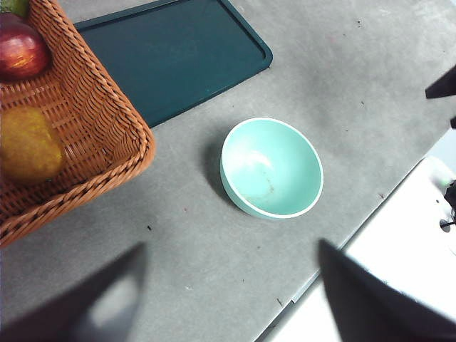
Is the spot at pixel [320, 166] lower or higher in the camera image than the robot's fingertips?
Higher
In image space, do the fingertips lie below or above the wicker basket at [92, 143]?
Below
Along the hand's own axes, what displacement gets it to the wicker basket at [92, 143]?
Left 0.150 m, down 0.022 m, forward 0.226 m
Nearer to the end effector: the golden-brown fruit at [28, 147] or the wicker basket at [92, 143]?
The golden-brown fruit
